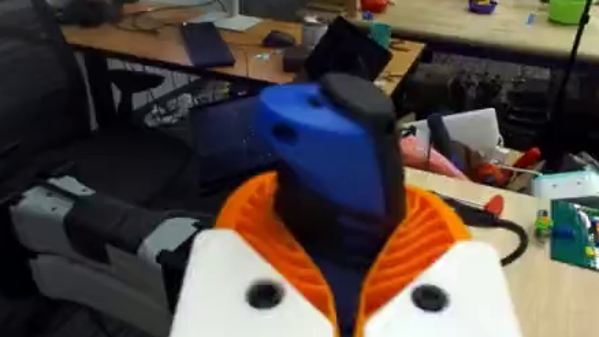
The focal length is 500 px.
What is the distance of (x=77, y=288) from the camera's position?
0.50 m

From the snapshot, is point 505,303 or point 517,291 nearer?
point 505,303

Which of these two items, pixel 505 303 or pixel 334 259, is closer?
pixel 505 303

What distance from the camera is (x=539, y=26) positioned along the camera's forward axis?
2.19 meters

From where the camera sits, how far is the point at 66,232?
46.8cm

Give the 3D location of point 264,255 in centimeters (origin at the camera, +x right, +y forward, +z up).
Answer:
(-1.1, 15.5, -2.7)

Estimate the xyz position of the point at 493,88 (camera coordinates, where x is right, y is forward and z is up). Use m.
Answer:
(1.124, 2.834, 0.465)

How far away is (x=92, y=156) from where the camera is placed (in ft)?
6.17

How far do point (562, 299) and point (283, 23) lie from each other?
66.54 inches

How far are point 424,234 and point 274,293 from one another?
0.175ft

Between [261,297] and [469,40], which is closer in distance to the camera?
[261,297]

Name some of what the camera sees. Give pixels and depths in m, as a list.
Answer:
- handle (333,163): 0.153 m

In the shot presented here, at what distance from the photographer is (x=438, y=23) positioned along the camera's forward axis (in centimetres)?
218.4

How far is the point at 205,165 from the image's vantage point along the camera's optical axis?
0.98 metres

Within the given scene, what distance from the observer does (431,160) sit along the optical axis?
3.499 ft

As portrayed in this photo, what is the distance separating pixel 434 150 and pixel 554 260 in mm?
453

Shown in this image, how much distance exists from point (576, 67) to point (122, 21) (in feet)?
6.09

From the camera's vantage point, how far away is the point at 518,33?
2098 millimetres
